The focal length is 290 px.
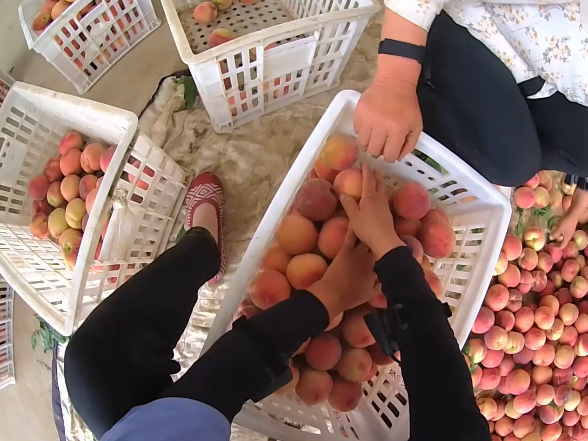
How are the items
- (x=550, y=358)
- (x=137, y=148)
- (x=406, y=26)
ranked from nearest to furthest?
(x=406, y=26)
(x=137, y=148)
(x=550, y=358)

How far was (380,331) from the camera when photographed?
14.44 inches

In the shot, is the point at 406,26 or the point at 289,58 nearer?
the point at 406,26

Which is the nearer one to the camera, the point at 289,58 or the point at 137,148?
the point at 137,148

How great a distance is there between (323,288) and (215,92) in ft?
1.27

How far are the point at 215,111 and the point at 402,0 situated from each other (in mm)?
423

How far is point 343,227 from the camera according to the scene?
1.539 feet

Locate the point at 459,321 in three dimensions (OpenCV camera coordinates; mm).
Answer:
(258, 159, 374)

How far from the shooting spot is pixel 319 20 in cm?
37.6

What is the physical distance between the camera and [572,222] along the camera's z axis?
505 mm

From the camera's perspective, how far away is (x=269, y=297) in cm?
43.7

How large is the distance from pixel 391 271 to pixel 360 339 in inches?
7.24

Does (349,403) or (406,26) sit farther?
(349,403)

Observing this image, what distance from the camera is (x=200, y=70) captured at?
38.9 cm

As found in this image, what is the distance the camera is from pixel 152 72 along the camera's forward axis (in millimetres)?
681

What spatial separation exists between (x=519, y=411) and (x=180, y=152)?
116.8 cm

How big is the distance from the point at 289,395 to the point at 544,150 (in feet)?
2.13

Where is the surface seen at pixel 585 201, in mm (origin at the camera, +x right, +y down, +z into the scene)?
(743, -63, 443)

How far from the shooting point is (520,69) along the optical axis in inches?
12.49

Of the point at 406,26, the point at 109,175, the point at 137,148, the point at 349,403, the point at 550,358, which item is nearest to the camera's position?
the point at 406,26

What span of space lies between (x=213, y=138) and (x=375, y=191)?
0.41m

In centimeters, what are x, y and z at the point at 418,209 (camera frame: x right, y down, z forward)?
(22.5, -2.2, 48.3)

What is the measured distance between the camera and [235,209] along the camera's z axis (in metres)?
0.66
